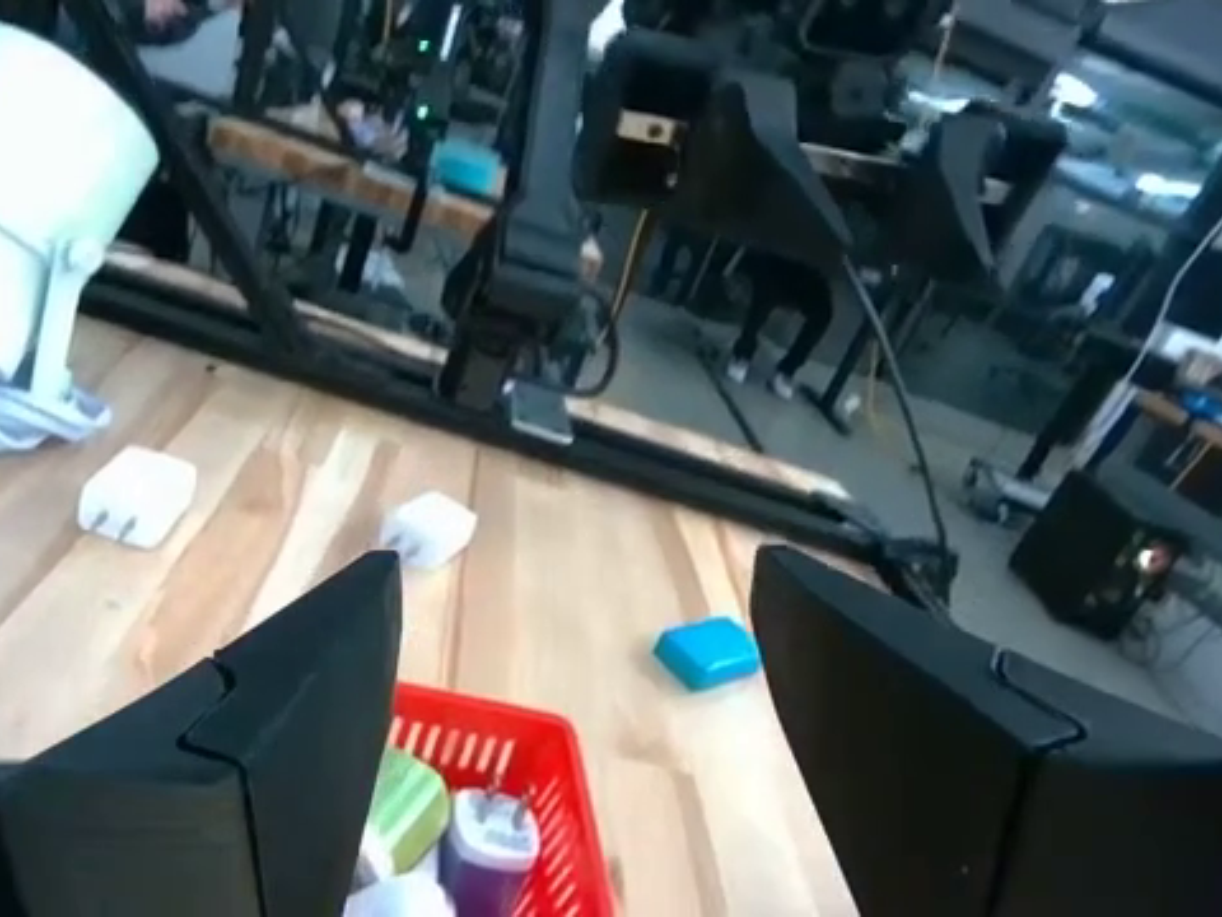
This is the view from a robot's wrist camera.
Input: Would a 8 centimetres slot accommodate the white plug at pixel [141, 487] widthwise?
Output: yes
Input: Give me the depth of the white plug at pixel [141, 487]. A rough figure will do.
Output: I'd say 40 centimetres.
